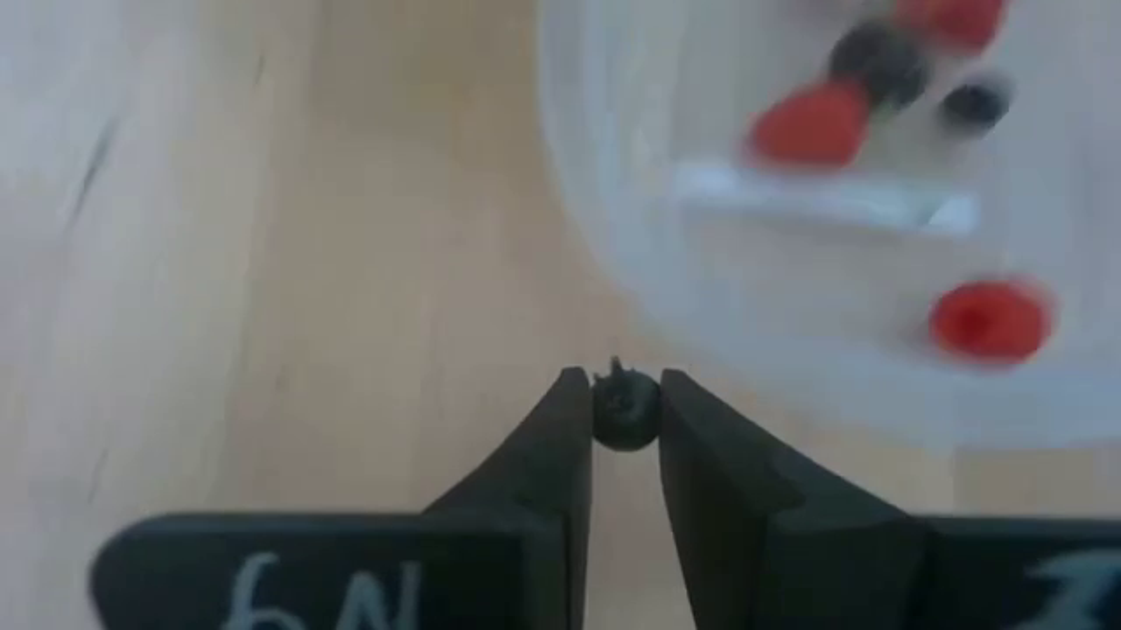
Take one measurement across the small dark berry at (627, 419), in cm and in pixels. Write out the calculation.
Physical span ≈ 1.6 cm
Opposite edges: (627, 370), (627, 450)
Span in the image = 450 - 370 = 80 px
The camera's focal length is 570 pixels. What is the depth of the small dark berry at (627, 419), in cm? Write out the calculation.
Depth = focal length · physical span / span in the image = 570 · 1.6 / 80 = 11.4 cm
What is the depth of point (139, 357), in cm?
14.3
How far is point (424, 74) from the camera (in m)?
0.165
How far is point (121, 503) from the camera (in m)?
0.138
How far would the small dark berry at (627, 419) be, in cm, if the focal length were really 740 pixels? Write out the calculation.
Depth = focal length · physical span / span in the image = 740 · 1.6 / 80 = 14.8 cm
